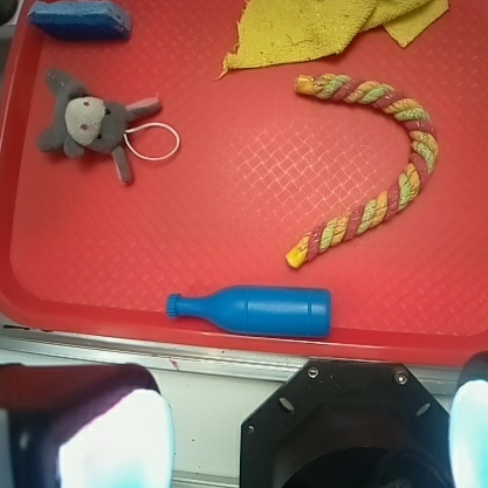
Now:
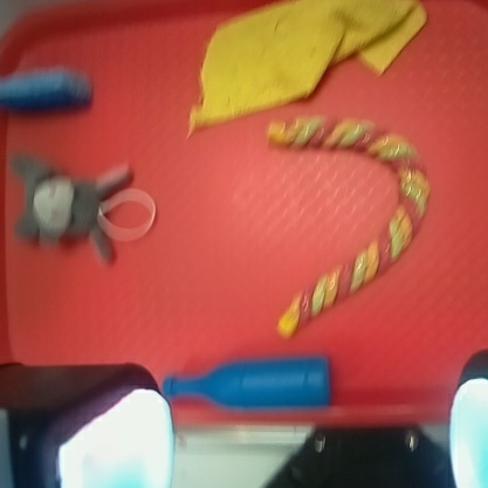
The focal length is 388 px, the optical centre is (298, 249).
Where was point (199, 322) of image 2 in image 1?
[208, 251]
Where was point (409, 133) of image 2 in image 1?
[423, 102]
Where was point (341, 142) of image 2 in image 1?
[362, 99]
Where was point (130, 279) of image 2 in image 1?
[145, 203]
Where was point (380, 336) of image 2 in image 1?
[379, 281]
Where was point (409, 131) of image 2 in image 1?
[423, 100]
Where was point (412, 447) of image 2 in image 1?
[400, 382]
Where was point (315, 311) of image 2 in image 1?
[323, 248]
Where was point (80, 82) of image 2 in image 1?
[123, 13]
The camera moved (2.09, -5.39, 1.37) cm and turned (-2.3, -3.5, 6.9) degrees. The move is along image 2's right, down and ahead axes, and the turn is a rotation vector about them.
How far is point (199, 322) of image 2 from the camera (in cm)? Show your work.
Same point in image 1: (208, 251)
Lens distortion: small
Corrected for the turn = (208, 251) rotated by (2.3, 3.5, -6.9) degrees = (233, 245)
Parallax in y = 245 - 322 = -77 px
Pixels from centre = 245 - 249 = -4 px
Depth = (focal length * move down - pixels from centre * move ahead) / parallax = (388 * (-5.39) - (-4) * 1.37) / (-77) = (-2091.32 - (-5.48)) / (-77) = -2085.84 / (-77) = 27.1 cm
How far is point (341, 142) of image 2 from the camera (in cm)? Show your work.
Same point in image 1: (362, 99)
Lens distortion: small
Corrected for the turn = (362, 99) rotated by (2.3, 3.5, -6.9) degrees = (368, 71)
Parallax in y = 71 - 142 = -71 px
Pixels from centre = 71 - 249 = -178 px
Depth = (focal length * move down - pixels from centre * move ahead) / parallax = (388 * (-5.39) - (-178) * 1.37) / (-71) = (-2091.32 - (-243.86)) / (-71) = -1847.46 / (-71) = 26.0 cm
